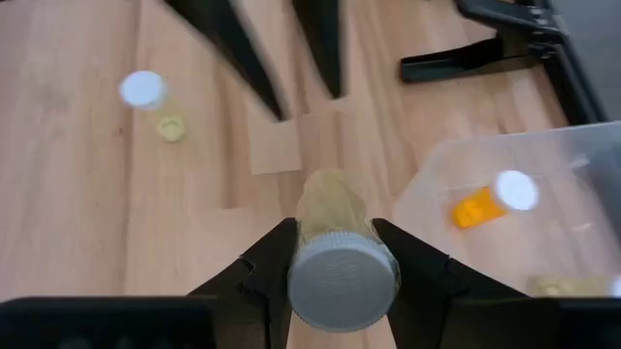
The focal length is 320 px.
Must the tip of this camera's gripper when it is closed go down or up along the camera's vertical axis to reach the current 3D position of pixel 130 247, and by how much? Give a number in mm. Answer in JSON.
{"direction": "down", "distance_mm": 33}

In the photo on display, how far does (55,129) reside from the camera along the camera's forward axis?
0.249 metres

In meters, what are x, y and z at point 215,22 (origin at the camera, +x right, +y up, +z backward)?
(-0.029, 0.047, -0.096)

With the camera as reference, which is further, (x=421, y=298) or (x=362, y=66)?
(x=362, y=66)

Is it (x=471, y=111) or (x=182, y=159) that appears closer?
(x=182, y=159)

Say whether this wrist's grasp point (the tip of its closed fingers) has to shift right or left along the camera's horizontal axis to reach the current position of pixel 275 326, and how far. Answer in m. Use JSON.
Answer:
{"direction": "left", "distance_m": 0.018}

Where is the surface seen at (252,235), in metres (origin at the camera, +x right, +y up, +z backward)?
(-0.042, -0.044, -0.234)

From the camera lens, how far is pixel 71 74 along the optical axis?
0.873ft

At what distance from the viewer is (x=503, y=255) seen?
0.245 metres

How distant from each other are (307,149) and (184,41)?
0.504 feet

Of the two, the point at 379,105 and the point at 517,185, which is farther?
the point at 379,105

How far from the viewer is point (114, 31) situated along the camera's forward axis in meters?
0.284

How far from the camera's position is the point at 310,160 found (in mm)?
258

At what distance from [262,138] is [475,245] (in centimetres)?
19.1

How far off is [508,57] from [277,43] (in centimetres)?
21.2

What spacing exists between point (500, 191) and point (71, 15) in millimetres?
382

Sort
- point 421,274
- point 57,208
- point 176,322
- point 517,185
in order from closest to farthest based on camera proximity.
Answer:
point 176,322
point 421,274
point 517,185
point 57,208

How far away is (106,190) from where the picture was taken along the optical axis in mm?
236

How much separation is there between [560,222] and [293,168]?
8.85 inches

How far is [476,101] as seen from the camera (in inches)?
11.45

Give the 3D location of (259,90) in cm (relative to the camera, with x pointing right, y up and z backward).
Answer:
(-1.7, 2.9, -10.7)

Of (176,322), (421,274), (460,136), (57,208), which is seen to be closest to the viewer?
(176,322)

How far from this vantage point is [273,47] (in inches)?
11.51

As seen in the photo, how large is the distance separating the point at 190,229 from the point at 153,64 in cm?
15.3

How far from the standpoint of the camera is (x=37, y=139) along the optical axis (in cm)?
24.5

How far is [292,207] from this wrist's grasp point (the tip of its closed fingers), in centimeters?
13.7

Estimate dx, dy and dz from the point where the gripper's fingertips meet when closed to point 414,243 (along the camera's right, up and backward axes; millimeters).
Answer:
(17, 1, 26)
